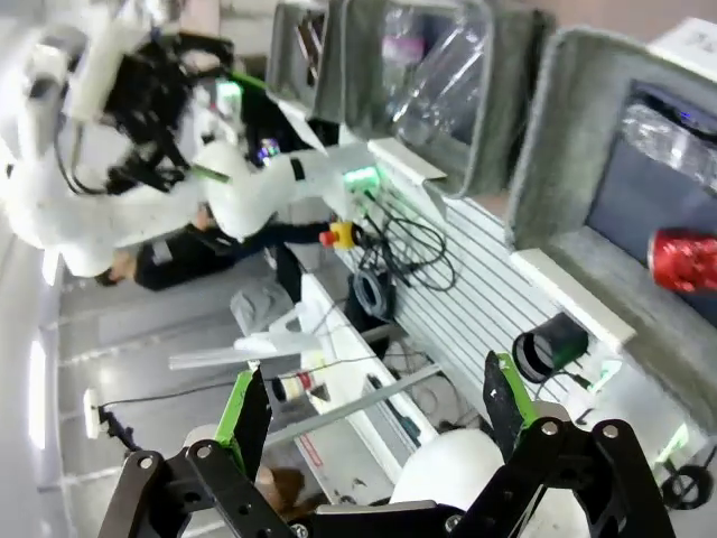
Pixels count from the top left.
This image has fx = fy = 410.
[INFO] est. distance the surface at (643, 80) to the surface at (141, 261): 2.445 m
[INFO] the surface at (385, 337) z distance from camera: 1.514 m
[INFO] estimated 3D distance, the surface at (17, 259) to the surface at (700, 152): 3.833 m
[INFO] the surface at (400, 274) z distance from camera: 0.963 m
